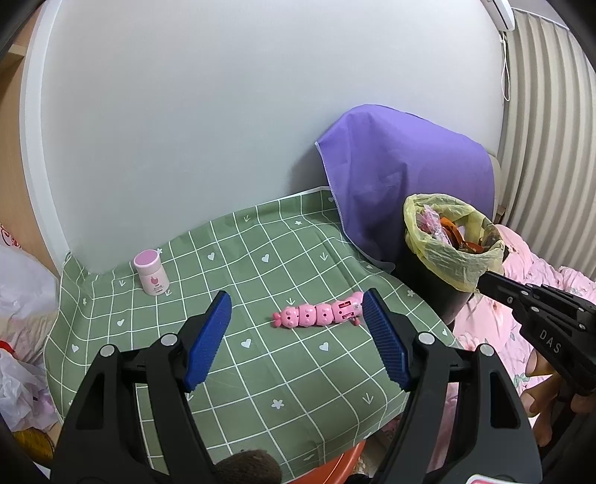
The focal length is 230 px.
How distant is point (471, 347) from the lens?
389 mm

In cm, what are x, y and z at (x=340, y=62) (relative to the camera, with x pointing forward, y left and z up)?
(38.9, -10.0, 39.1)

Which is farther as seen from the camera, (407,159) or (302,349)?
(407,159)

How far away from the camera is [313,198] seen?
0.48 metres

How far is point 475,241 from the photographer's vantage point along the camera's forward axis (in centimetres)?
37.3

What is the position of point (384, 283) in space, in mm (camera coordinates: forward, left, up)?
(366, -153, -77)

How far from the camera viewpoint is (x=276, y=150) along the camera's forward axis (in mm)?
431

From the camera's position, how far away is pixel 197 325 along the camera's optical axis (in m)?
0.08

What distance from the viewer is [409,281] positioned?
1.344 ft

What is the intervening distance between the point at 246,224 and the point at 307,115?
25.8 centimetres

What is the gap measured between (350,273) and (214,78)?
1.362ft

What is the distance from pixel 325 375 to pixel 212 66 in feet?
1.65

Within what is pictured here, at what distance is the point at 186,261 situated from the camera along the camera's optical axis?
403mm

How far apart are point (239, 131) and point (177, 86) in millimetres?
147

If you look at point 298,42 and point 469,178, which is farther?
point 469,178

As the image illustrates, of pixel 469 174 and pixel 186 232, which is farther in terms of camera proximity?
pixel 469 174

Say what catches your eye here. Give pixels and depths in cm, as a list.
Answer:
- pink toy [319,315]: 31.0 cm

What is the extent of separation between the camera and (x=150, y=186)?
343 millimetres
